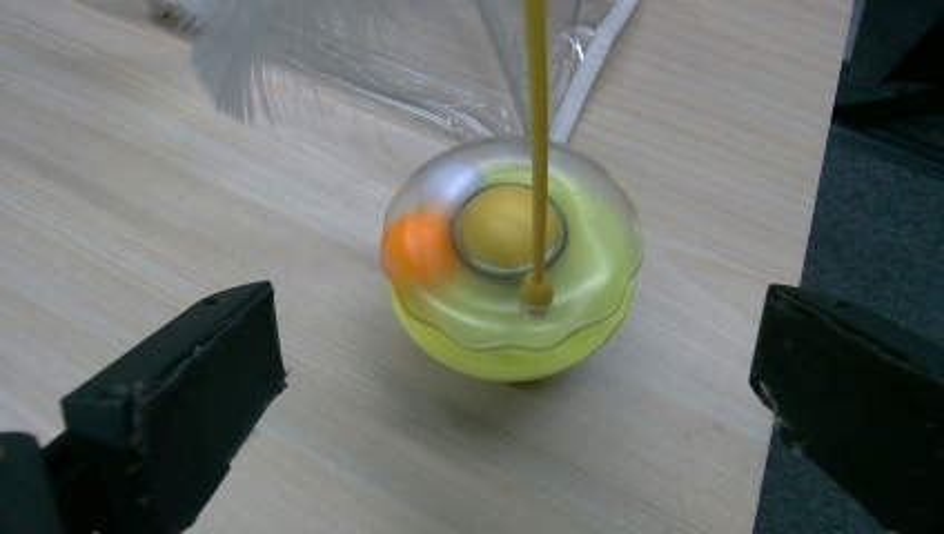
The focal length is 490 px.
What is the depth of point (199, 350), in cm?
6.7
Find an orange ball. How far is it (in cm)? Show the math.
Position in the image: (417, 248)
Opposite edges: (381, 246), (450, 246)
Apparent size = 450 - 381 = 69 px
True size ≈ 2.3 cm
Depth = focal length · true size / apparent size = 490 · 2.3 / 69 = 16.3 cm
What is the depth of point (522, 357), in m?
0.147
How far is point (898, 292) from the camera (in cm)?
91.8
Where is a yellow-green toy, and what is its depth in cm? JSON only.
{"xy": [515, 261], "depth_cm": 14.7}
